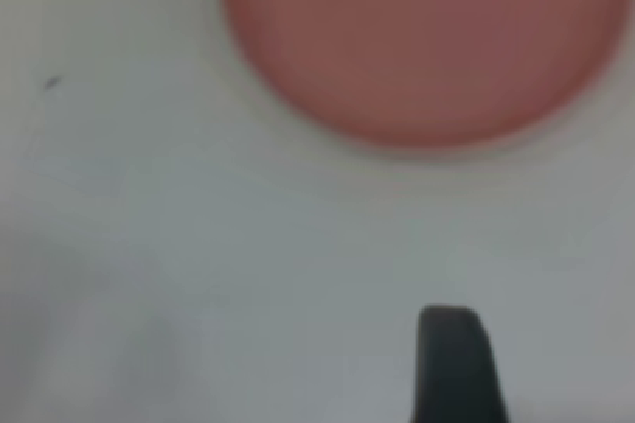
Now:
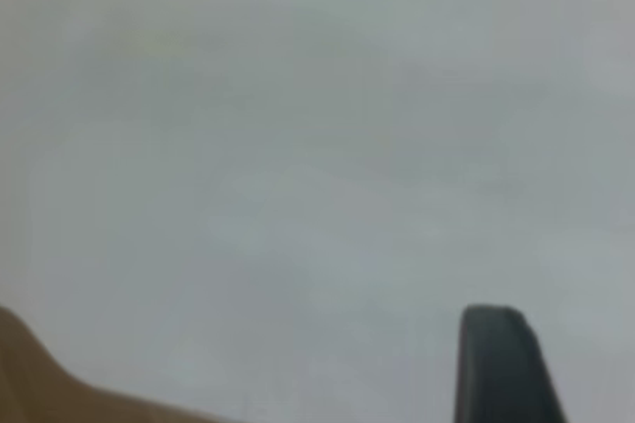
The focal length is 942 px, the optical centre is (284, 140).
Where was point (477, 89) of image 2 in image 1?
[540, 332]
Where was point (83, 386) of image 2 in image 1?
out of view
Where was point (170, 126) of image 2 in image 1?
[208, 400]
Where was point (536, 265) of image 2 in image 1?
out of view
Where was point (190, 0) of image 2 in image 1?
[217, 247]
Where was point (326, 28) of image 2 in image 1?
[366, 269]
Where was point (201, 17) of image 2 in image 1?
[230, 267]
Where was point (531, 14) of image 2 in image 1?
[595, 234]
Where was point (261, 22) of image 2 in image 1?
[295, 267]
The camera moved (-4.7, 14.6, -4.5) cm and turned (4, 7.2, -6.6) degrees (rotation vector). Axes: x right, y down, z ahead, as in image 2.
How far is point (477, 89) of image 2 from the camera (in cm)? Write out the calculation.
Same point in image 1: (540, 332)
Lens distortion: small
Without the rotation = (540, 332) rotated by (-4, -7.2, 6.6) degrees = (393, 417)
Parallax in y = 417 - 89 = 328 px
Pixels from centre = 417 - 140 = 277 px
Depth = (focal length * move down - pixels from centre * move ahead) / parallax = (942 * 14.6 - 277 * (-4.5)) / 328 = (13753.2 - (-1246.5)) / 328 = 14999.7 / 328 = 45.7 cm
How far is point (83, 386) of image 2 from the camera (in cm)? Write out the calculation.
Same point in image 1: out of view, so can't triangulate
Depth by eye: about 42.0 cm
